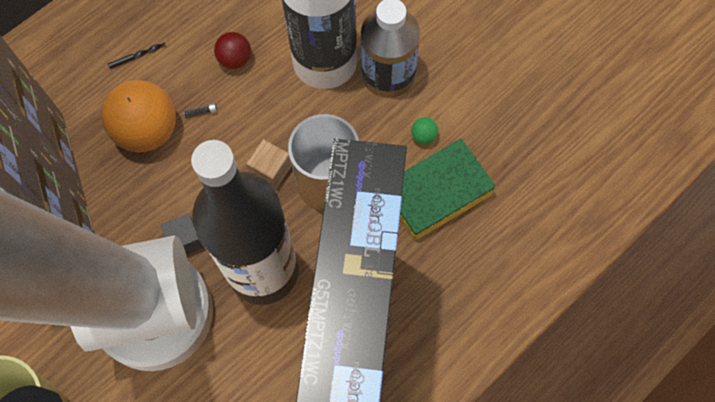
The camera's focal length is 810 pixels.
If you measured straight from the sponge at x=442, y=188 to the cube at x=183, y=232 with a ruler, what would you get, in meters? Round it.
Roughly 0.28 meters
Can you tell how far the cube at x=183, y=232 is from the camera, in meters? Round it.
Roughly 0.85 meters
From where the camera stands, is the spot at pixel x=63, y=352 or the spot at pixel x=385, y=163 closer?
The spot at pixel x=385, y=163
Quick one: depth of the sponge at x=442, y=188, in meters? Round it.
Roughly 0.87 meters
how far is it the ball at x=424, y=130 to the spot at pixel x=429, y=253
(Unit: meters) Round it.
Roughly 0.14 meters
